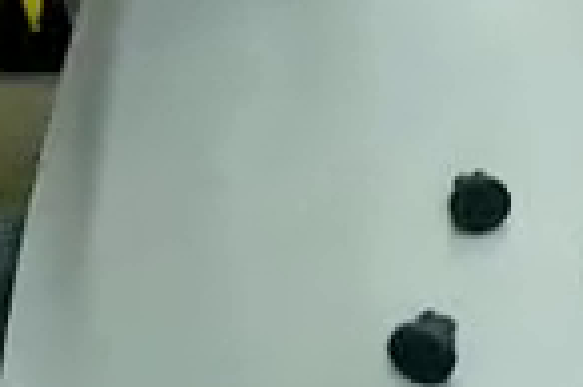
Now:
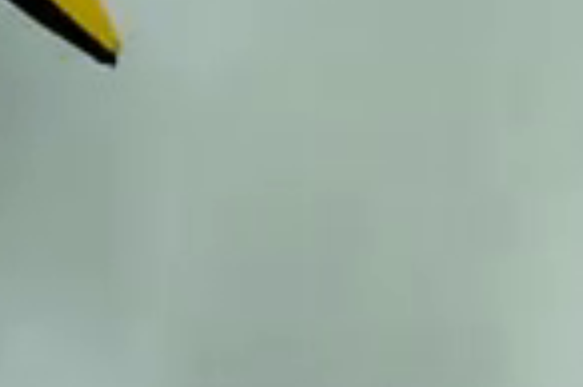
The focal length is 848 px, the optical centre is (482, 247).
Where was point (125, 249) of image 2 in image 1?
[528, 53]
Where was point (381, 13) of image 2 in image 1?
out of view
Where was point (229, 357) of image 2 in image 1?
out of view
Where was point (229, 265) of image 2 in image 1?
out of view
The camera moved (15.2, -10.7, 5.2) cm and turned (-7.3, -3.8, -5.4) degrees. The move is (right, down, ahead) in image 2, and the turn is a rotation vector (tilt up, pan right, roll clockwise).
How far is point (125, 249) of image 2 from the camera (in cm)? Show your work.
Match in image 1: (528, 53)
Lens distortion: too large to triangulate
Depth ≈ 23.9 cm
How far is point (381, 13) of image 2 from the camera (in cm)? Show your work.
Match in image 1: out of view, so can't triangulate
Depth ≈ 28.3 cm
